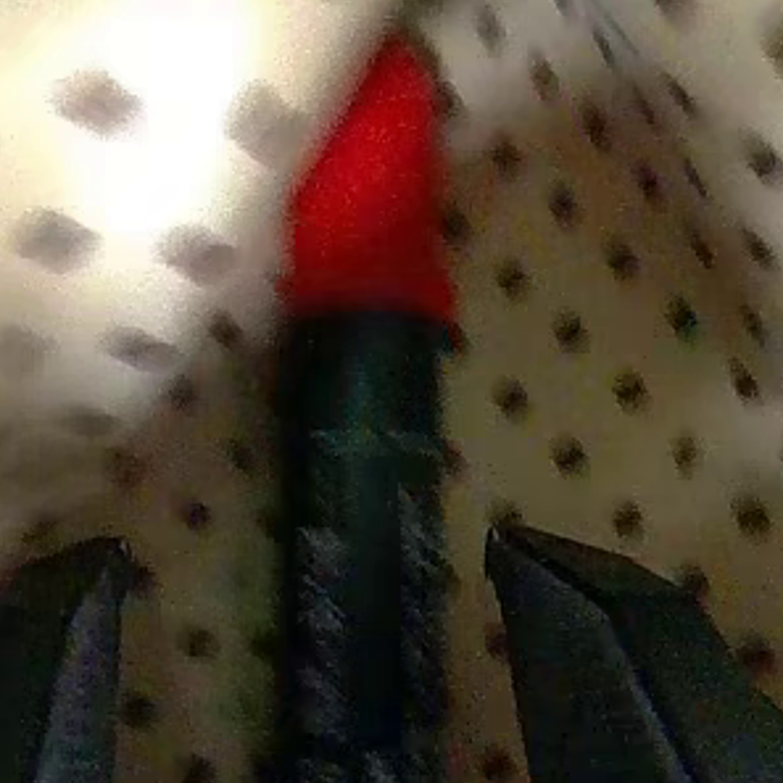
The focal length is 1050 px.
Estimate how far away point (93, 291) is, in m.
0.081
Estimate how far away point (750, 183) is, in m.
0.093
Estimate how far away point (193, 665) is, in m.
0.107
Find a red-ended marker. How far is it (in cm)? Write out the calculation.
Pixel: (359, 639)
Edges: (282, 574), (443, 576)
Size in pixels = √((443 - 282)² + (576 - 574)²) = 161 px
Actual size ≈ 1.6 cm
Distance from the camera = focal length × actual size / size in pixels = 1050 × 1.6 / 161 = 10.4 cm
